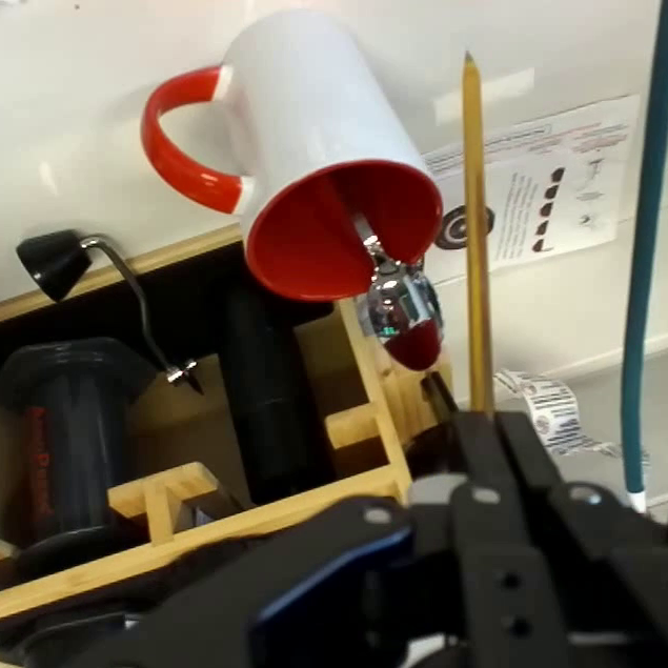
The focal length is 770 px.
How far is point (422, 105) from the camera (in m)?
0.43
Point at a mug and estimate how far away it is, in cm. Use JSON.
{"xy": [325, 117], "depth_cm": 32.3}
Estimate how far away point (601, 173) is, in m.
0.52
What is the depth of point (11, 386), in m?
0.48
